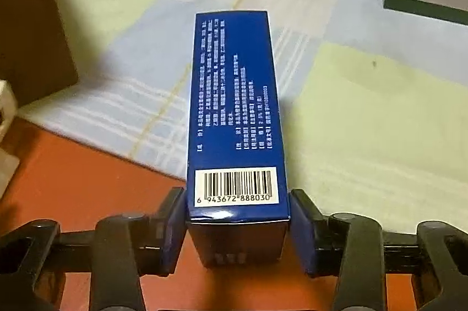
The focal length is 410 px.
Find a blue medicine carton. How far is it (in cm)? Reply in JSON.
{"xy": [237, 182], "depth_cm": 13.3}
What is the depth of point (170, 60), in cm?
28.9
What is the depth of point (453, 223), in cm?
20.5
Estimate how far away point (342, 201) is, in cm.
21.8
